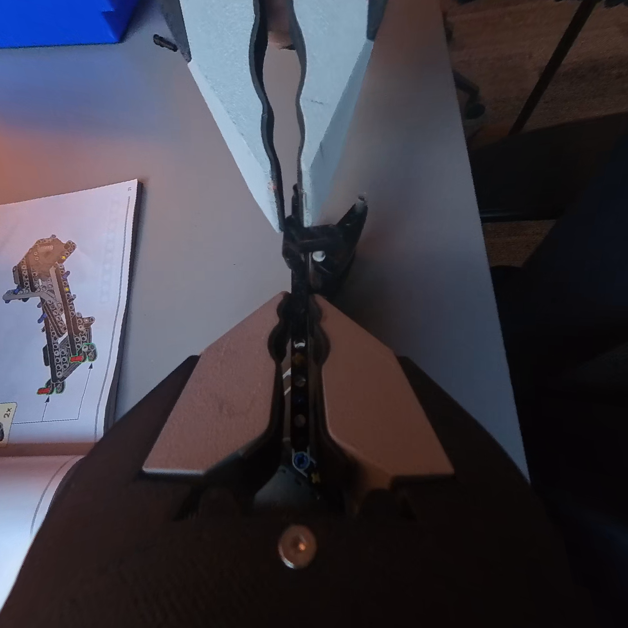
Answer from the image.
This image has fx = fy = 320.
Operator: Which is the far one, point [576, 288] or point [358, 490]?
Robot: Point [576, 288]
Operator: Which is the far one, point [584, 409] or point [82, 194]?
Robot: Point [82, 194]
Operator: Which is the far one, point [22, 462] or point [587, 490]?
Robot: Point [22, 462]
Operator: What's the depth to point [619, 625]?
Robot: About 12.2 cm
Operator: Now find how far point [358, 490] is from point [22, 462].
Robot: About 19.4 cm
